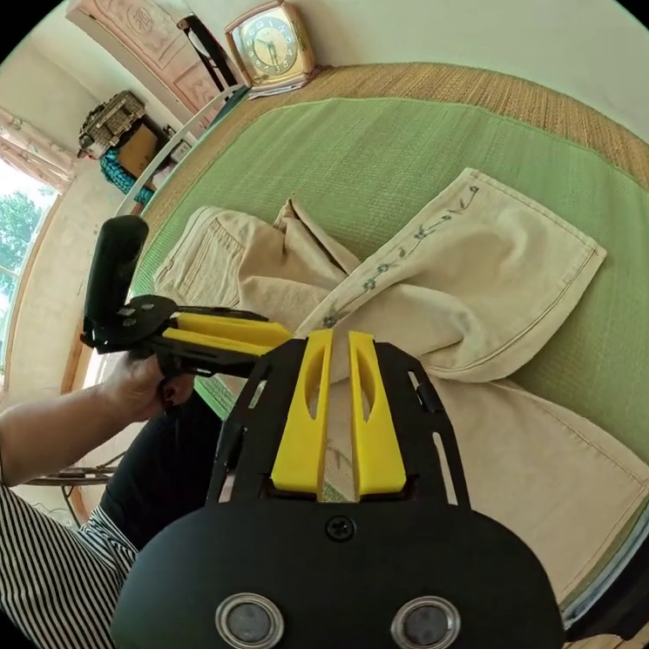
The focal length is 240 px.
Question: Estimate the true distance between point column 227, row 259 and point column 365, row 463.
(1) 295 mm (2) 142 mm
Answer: 1

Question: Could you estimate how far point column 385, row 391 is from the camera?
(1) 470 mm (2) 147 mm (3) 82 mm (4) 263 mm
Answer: 3

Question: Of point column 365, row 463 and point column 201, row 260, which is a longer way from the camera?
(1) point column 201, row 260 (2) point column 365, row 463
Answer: 1

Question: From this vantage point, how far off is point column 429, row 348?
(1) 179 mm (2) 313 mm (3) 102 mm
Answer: 1

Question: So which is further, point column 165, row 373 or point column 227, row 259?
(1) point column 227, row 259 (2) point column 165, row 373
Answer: 1

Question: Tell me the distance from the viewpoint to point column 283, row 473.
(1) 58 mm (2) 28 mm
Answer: 1

